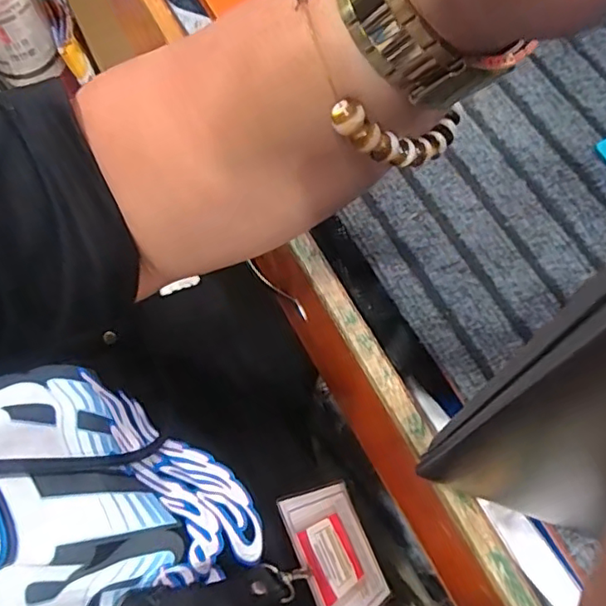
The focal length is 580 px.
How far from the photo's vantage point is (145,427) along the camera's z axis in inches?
12.97

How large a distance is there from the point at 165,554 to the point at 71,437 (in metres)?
0.071

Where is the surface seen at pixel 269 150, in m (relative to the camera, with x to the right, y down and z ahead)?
(-0.012, -0.054, 0.208)

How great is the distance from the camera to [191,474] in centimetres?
32.8

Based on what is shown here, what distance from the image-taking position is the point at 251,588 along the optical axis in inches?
12.92

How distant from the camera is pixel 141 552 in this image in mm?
257

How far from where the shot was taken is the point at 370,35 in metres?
0.158

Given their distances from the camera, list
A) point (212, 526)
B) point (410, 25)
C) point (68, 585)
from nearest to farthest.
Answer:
point (410, 25) → point (68, 585) → point (212, 526)

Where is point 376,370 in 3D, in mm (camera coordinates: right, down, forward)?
(48, 44, 377)

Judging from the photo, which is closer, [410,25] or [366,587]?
[410,25]

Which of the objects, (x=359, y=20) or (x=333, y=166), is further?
(x=333, y=166)

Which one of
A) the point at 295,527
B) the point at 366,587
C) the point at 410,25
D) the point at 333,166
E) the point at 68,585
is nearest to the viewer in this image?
the point at 410,25

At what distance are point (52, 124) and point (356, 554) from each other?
36.5 centimetres

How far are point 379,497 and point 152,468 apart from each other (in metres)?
0.691

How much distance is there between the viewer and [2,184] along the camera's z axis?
24.6 centimetres

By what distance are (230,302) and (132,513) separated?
0.357m

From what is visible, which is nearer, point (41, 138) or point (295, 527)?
point (41, 138)

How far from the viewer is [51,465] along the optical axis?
0.231m

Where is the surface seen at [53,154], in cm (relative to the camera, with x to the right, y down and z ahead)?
(-11.4, -6.8, 26.6)

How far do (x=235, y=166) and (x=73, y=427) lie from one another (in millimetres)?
138

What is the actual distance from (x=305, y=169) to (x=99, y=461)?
157 millimetres

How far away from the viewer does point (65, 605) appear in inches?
9.81

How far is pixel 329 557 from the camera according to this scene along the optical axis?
40.8cm
